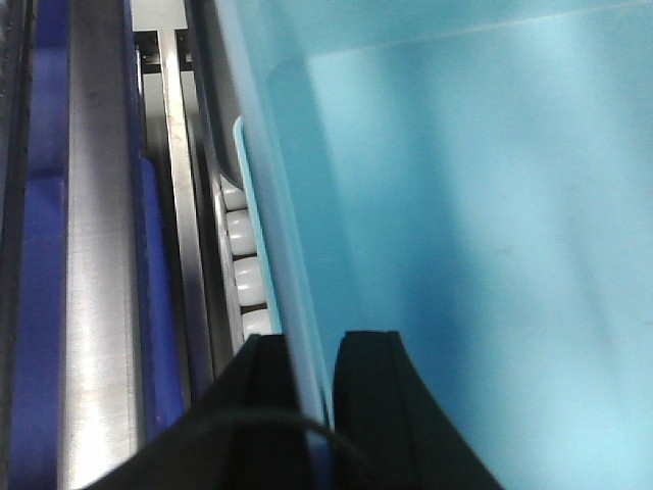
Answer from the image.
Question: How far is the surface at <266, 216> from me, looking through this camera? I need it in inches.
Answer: 6.9 inches

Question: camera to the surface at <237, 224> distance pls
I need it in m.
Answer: 0.351 meters

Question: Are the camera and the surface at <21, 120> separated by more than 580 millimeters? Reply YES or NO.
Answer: NO

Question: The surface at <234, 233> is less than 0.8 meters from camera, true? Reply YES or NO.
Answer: YES

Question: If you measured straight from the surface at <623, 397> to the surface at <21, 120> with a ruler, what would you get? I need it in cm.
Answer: 37.1 centimeters

